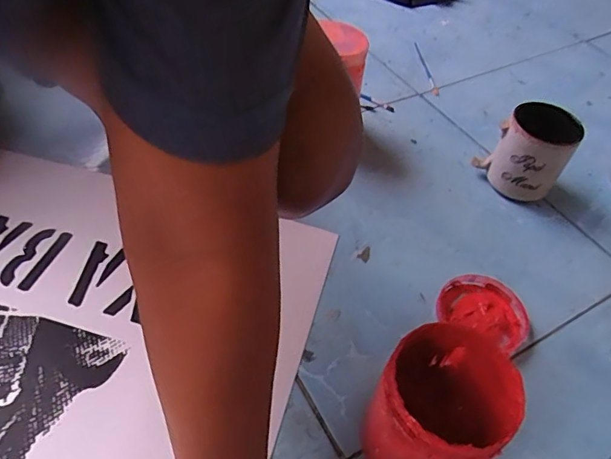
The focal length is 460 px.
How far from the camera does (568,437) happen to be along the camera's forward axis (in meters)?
0.409

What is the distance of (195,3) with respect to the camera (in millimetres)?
169

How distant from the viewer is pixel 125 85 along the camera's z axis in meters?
0.188

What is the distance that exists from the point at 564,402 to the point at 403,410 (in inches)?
8.98

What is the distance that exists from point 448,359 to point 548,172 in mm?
306

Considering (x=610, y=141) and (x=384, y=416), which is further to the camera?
(x=610, y=141)

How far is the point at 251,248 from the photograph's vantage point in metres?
0.232

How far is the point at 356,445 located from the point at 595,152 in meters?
0.549

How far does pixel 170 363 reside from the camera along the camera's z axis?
0.262 m

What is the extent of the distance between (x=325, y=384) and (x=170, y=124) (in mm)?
313

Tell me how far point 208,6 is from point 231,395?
189 millimetres

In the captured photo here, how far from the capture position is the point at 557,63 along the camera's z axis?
0.832 m

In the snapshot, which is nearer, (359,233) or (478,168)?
(359,233)

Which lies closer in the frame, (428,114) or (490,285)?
(490,285)

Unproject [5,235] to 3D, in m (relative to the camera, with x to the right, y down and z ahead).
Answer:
(-0.335, 0.006, 0.517)

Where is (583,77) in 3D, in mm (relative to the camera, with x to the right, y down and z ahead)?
(482, -263, 803)

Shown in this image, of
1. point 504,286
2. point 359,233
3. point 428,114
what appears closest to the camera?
point 504,286

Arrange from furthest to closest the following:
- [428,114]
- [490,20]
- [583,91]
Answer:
[490,20] > [583,91] > [428,114]

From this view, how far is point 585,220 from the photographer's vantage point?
573 millimetres

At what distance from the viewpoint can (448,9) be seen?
0.910m

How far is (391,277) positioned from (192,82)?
1.237 feet

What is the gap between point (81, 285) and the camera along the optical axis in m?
0.482

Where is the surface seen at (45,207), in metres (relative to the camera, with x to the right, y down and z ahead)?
(-0.307, -0.026, 0.546)
